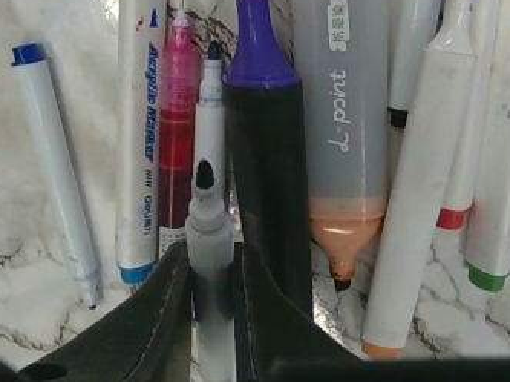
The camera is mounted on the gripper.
The lateral move that lines the hand up with the white-barrelled pen located at x=31, y=68 is 0.051 metres to the left.
Distance from the fingertips to the red cap: 0.063 metres.
The approach-axis offset between the TCP and the white-barrelled pen located at x=31, y=68 is 0.050 metres.
